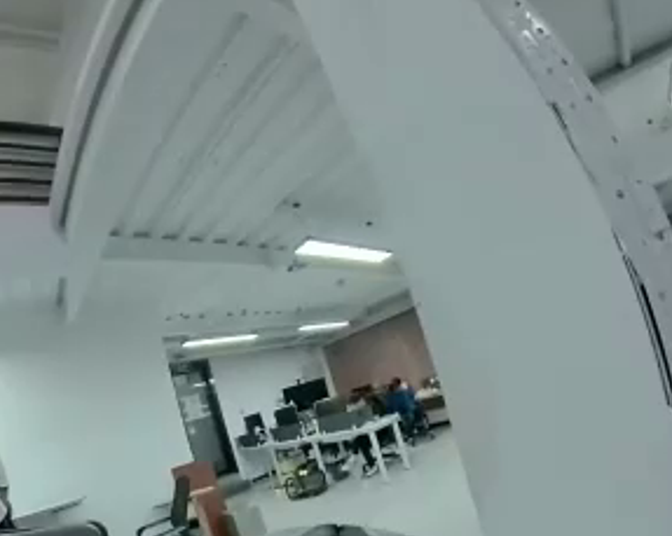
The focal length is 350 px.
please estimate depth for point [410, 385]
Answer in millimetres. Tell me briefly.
Relative to the camera, point [410, 385] sits at a depth of 5306 mm.
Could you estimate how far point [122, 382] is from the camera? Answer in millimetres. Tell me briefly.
The range from the camera to point [122, 382] is 3152 mm.
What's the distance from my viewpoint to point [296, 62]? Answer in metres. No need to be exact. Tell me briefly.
In this image, the depth of point [296, 62] is roughly 1.79 m.
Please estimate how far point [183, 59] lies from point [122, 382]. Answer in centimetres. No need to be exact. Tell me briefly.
The real-world distance between point [183, 59] and point [122, 382] is approximately 310 cm.
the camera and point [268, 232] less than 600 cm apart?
Yes.
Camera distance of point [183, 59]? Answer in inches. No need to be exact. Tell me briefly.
The camera is separated from point [183, 59] by 52 in.
